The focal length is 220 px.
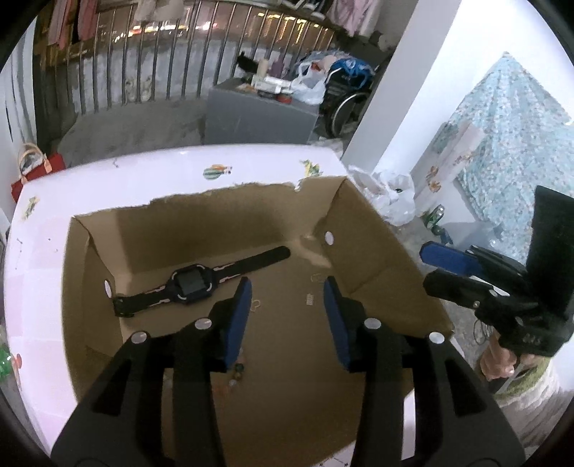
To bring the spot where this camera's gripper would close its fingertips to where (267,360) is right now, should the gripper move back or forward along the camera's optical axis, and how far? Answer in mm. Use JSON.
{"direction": "forward", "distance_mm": 76}

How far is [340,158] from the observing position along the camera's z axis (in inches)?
59.73

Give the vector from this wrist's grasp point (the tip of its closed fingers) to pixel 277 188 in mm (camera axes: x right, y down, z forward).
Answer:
(-11, -76, 88)

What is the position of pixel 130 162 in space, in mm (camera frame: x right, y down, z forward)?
(-296, -125, 321)

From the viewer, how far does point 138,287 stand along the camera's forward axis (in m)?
0.205

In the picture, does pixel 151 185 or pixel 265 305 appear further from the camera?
pixel 151 185

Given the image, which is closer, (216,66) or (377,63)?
(377,63)

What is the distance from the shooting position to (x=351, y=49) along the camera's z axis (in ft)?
5.208

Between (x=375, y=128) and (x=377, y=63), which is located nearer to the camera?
(x=375, y=128)

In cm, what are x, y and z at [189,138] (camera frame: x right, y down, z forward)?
(-64.9, -59.8, 126.4)

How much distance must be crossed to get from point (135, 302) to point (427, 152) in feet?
5.874

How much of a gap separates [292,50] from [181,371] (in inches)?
97.29

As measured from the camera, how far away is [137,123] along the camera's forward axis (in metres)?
1.238

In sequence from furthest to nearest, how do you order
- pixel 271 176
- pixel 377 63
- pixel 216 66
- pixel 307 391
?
pixel 216 66 > pixel 377 63 > pixel 271 176 > pixel 307 391

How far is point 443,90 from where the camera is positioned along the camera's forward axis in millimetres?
902

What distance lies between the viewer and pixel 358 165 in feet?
4.516

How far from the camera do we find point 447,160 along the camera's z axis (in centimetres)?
113.5

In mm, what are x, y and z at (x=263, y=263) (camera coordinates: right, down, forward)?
(-32, 43, 277)

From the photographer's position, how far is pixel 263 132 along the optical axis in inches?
40.57

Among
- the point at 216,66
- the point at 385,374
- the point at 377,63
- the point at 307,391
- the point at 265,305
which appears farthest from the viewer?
the point at 216,66

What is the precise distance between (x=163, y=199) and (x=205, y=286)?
0.351ft

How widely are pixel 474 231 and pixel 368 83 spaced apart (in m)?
1.303

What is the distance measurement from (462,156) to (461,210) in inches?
16.99

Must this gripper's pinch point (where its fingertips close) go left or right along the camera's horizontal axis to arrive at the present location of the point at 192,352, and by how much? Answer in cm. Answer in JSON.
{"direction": "left", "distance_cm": 3.2}

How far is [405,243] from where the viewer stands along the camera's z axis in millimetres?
1221

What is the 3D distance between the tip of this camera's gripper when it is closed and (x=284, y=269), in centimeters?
15.5

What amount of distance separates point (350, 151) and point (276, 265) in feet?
4.379
